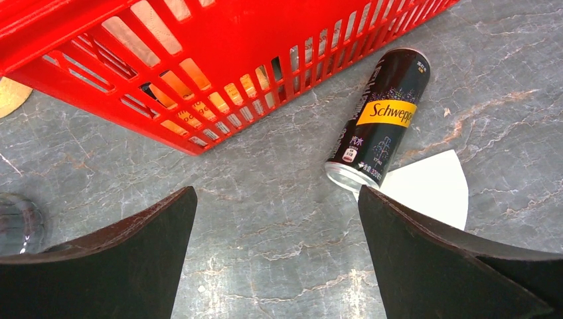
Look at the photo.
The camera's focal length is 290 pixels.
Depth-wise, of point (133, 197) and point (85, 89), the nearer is point (85, 89).
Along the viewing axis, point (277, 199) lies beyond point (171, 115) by 8.5 centimetres.
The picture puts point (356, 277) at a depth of 27.8 centimetres.
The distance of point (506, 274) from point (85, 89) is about 19.4 centimetres.
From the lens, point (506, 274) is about 5.3 centimetres away.
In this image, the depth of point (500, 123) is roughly 30.7 centimetres.
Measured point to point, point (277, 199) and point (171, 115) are 14.2 centimetres apart.
